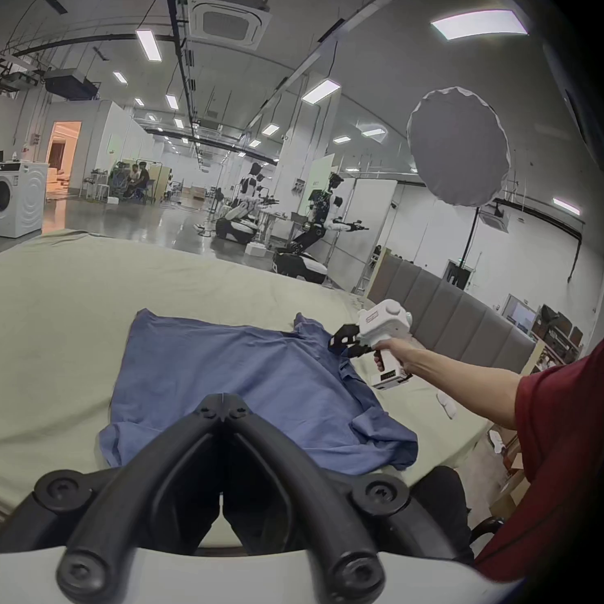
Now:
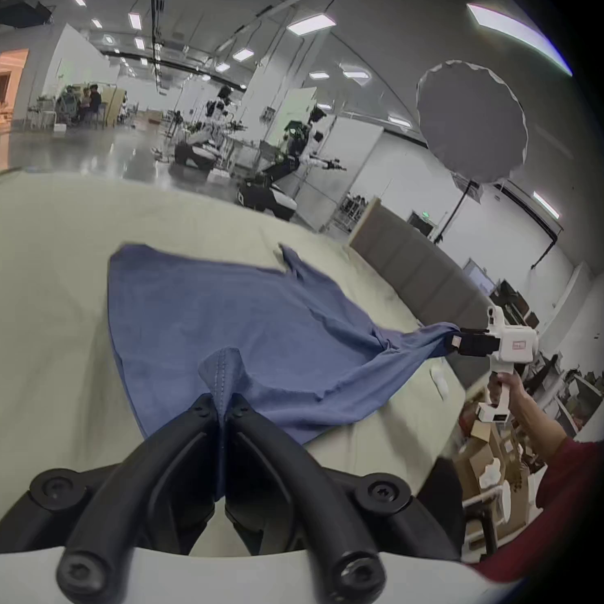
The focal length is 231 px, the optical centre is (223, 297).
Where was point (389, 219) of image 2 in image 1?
[397, 265]
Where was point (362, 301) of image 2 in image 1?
hidden
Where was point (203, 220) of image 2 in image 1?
[224, 278]
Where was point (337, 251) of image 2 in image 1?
[349, 302]
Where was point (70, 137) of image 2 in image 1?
[122, 209]
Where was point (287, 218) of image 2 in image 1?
[319, 282]
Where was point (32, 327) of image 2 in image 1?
[100, 319]
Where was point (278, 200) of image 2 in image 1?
[308, 266]
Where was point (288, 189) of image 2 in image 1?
[320, 256]
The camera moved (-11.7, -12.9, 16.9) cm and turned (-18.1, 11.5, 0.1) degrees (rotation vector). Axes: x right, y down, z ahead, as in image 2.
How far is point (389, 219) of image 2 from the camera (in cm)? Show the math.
Match in image 1: (397, 265)
Lens distortion: too large to triangulate
Depth: about 105.5 cm
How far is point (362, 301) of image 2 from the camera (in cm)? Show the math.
Match in image 1: hidden, so can't triangulate
Depth: about 71.9 cm
